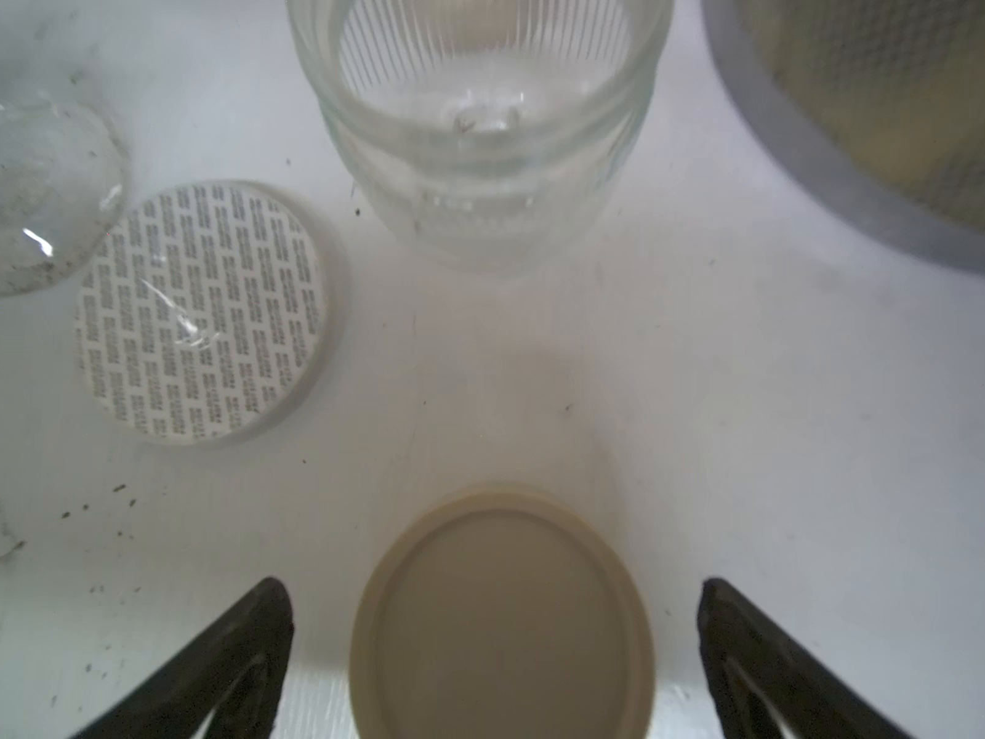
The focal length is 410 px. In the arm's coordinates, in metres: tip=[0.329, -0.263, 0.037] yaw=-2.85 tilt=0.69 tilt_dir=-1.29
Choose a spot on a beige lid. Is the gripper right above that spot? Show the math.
Beige lid: pixel (502, 640)
Going straight down, the gripper lands at: (494, 581)
Error right in the picture ~ 0.002 m
Error up in the picture ~ -0.014 m
Picture right, in the arm's axes = (cos(yaw), sin(yaw)) = (cos(-2.85), sin(-2.85)) = (-0.958, -0.287)
Picture up, in the arm's axes = (-sin(yaw), cos(yaw)) = (0.287, -0.958)
Move = error right * picture right + error up * picture up = 0.002 * (-0.958, -0.287) + (-0.014) * (0.287, -0.958) = (-0.006, 0.013) m
New position = tip + move = (0.329, -0.263) + (-0.006, 0.013) = (0.323, -0.250) m
Distance to move = sqrt((-0.006)**2 + 0.013**2) = 0.014 m
Lined up (within 0.02 m)? 0.014 < 0.02, so yes
